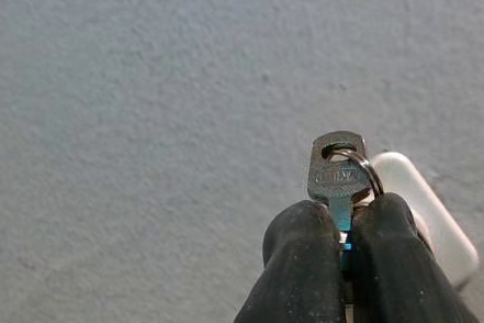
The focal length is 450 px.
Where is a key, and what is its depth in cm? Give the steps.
Location: (339, 184)
Endpoints: (307, 190), (369, 190)
Apparent size = 369 − 307 = 62 px
Physical size ≈ 1.6 cm
Depth = focal length × physical size / apparent size = 450 × 1.6 / 62 = 11.6 cm
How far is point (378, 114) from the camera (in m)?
0.12
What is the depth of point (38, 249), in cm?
16.1
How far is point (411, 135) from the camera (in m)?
0.12
